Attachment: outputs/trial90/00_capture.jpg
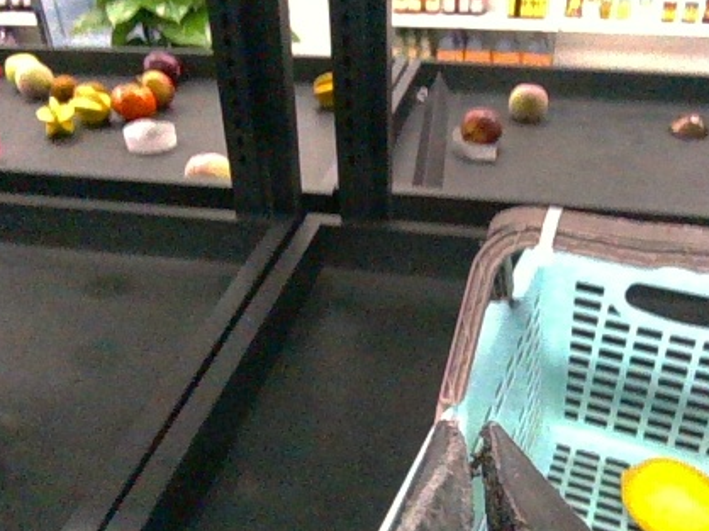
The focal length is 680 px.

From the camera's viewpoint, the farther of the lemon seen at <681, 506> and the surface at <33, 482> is the surface at <33, 482>.
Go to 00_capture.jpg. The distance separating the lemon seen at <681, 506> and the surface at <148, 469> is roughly 42.6 cm.
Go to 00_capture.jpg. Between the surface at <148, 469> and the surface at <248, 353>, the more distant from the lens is the surface at <248, 353>.
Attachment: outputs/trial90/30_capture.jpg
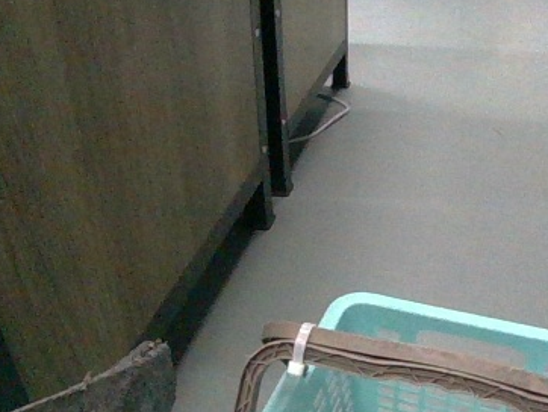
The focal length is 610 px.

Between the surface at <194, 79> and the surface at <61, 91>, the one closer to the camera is the surface at <61, 91>.
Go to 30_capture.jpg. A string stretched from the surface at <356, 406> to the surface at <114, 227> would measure 30.2 cm.
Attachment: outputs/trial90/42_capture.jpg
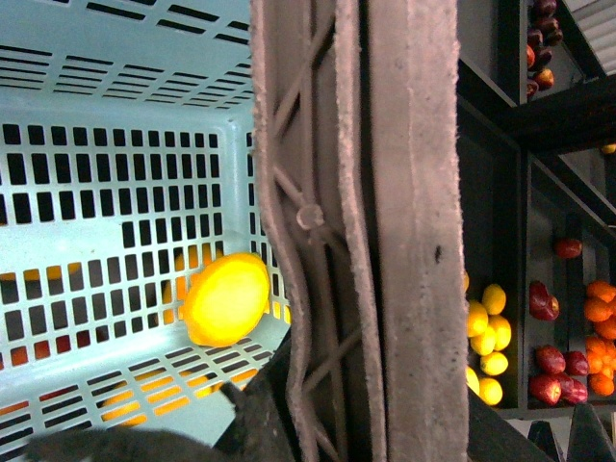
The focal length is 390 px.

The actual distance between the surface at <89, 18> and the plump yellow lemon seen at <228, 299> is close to 21.7 cm.
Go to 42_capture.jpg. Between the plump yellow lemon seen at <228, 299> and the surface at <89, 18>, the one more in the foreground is the surface at <89, 18>.
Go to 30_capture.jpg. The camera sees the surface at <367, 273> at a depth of 88.8 cm.
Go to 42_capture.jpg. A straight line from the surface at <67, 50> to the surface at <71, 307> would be 18.5 cm long.
